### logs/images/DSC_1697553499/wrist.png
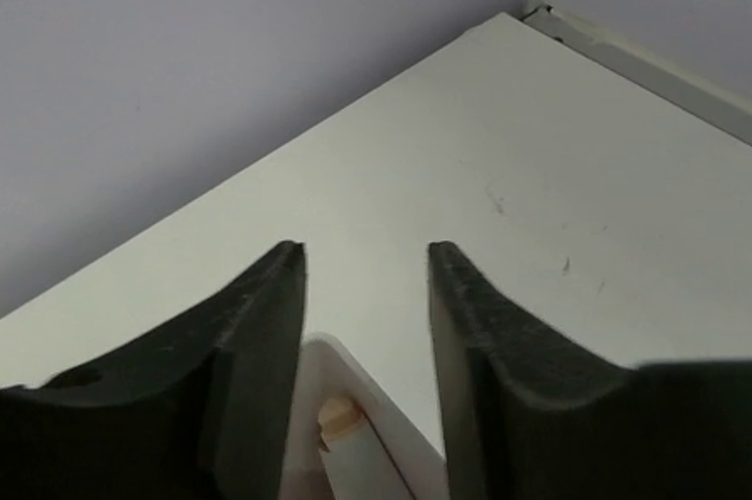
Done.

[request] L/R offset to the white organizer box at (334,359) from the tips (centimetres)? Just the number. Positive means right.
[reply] -0.8
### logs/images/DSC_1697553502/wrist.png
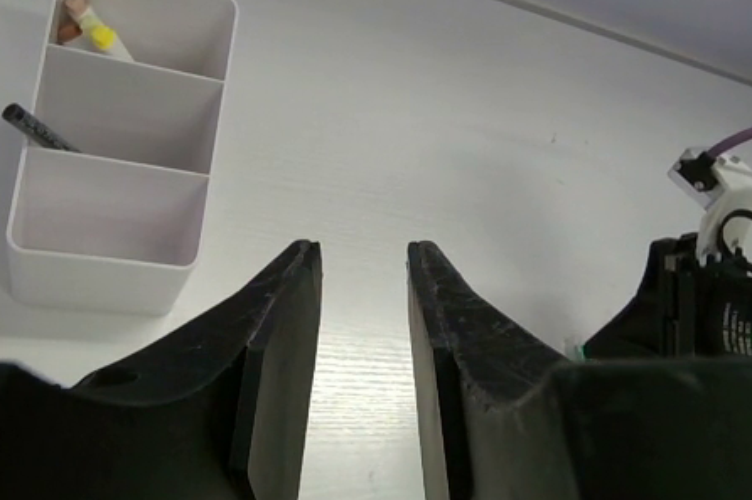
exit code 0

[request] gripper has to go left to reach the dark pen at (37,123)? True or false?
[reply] true
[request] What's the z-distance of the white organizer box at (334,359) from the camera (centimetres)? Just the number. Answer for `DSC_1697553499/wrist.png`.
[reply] 17.8
